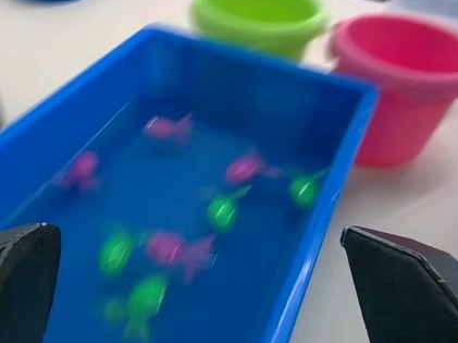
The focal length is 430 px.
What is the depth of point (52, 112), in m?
0.278
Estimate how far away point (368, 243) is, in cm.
8.9
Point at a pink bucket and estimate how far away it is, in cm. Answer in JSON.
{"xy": [446, 58], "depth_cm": 36.8}
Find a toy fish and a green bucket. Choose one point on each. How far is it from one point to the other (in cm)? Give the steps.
Toy fish: at (161, 129), depth ~ 37.7 cm
Green bucket: at (231, 5), depth ~ 41.4 cm
Gap across the image ~ 14.3 cm
Depth gap = 41.4 - 37.7 = 3.7 cm
Distance = sqrt(gap across the image**2 + depth gap**2) = sqrt(14.3**2 + 3.7**2) = 14.8 cm
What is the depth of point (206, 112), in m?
0.375
